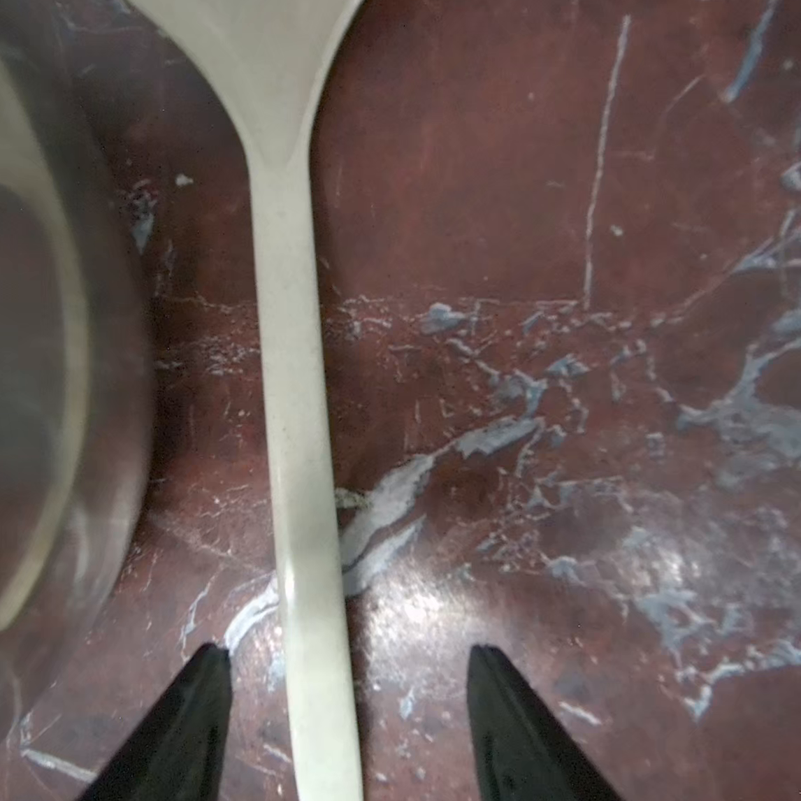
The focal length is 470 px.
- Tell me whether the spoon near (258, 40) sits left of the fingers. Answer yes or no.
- Yes.
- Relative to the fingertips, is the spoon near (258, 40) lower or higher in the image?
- Higher.
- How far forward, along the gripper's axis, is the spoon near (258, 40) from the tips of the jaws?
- 8.4 centimetres.
